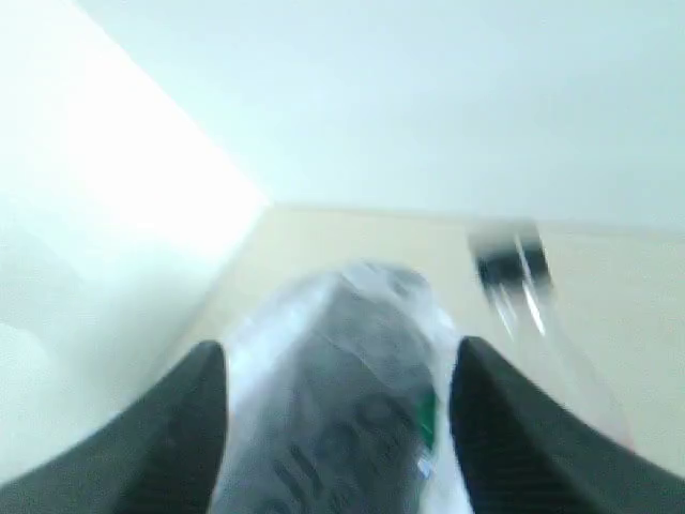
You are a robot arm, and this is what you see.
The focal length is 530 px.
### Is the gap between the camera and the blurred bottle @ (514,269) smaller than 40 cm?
no

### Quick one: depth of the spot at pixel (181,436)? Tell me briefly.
Around 9.4 cm.

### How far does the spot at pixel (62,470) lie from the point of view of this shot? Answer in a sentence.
The camera is 6.8 cm from the spot at pixel (62,470).

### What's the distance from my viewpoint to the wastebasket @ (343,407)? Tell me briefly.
43.1 cm from the camera.

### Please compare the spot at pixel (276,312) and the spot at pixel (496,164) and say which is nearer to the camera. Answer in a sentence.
The spot at pixel (276,312) is the nearer one.

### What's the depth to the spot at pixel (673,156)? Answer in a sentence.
I'd estimate 44.6 cm.

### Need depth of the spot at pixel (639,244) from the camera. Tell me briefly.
Depth: 53.3 cm.

